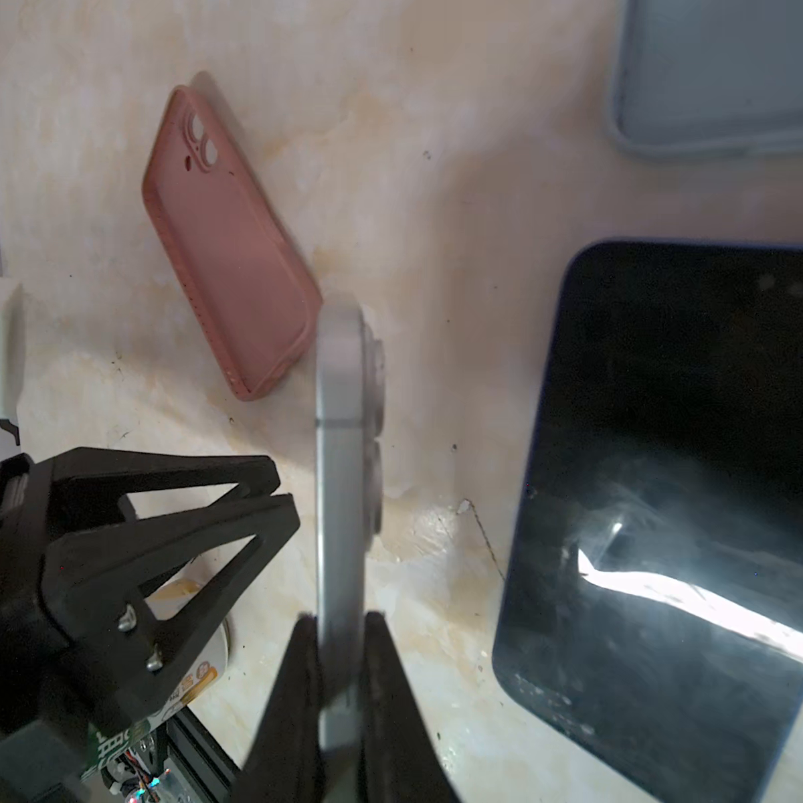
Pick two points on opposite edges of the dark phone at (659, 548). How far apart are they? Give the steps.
Real size ≈ 14.5 cm
Endpoints: (581, 744), (779, 247)
Size in pixels = √((779 − 581)² + (744 − 247)²) = 535 px
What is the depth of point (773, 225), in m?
0.11
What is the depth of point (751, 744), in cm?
11.6
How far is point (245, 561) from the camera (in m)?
0.17
